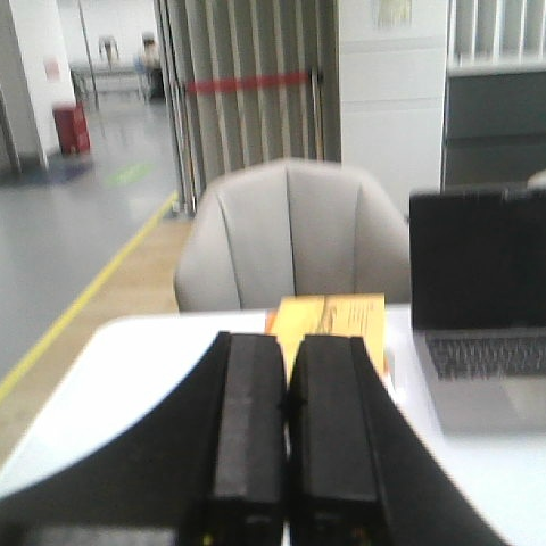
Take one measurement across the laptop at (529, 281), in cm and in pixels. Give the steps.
Physical size: about 30.8 cm
Opposite edges: (526, 188), (536, 428)
Size in pixels = sqrt((536 - 526)^2 + (428 - 188)^2) = 240 px
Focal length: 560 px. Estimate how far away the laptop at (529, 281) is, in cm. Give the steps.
Distance = focal length * physical size / size in pixels = 560 * 30.8 / 240 = 71.9 cm
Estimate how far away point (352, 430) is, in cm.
8.3
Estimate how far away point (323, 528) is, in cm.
7.1
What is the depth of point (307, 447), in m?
0.08
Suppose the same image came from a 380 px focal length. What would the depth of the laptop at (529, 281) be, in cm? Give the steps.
Distance = focal length * physical size / size in pixels = 380 * 30.8 / 240 = 48.8 cm
